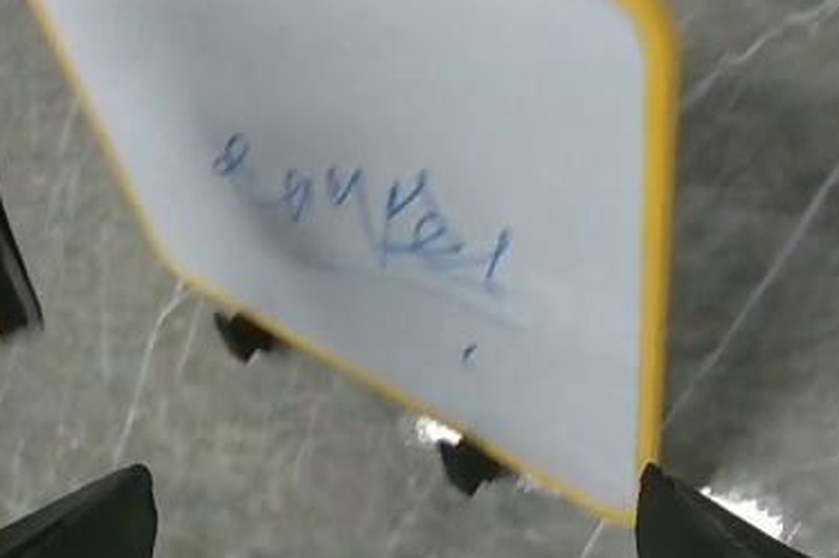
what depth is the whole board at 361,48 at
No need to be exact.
approx. 250 mm

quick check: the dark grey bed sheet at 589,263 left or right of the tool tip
no dark grey bed sheet visible

